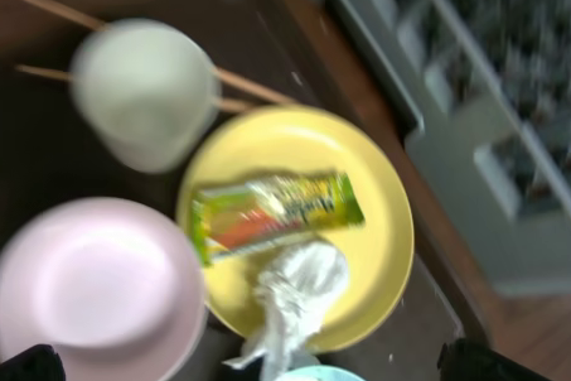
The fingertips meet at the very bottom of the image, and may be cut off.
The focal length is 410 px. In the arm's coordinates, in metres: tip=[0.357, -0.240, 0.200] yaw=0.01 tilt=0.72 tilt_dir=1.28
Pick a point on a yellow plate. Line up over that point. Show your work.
Yellow plate: at (299, 140)
Spot straight below the gripper: (177, 330)
Error right in the image ≈ 0.092 m
Error up in the image ≈ 0.148 m
Image right, in the arm's axes = (cos(yaw), sin(yaw)) = (cos(0.01), sin(0.01)) = (1.000, 0.010)
Image up, in the arm's axes = (-sin(yaw), cos(yaw)) = (-0.010, 1.000)
Move = error right × image right + error up × image up = 0.092 × (1.000, 0.010) + 0.148 × (-0.010, 1.000) = (0.091, 0.149) m
Goal = tip + move = (0.357, -0.240) + (0.091, 0.149) = (0.448, -0.091) m
Length of the move = √(0.091² + 0.149²) = 0.175 m
Lined up before the move (within 0.02 m)? 0.175 ≥ 0.02, so no
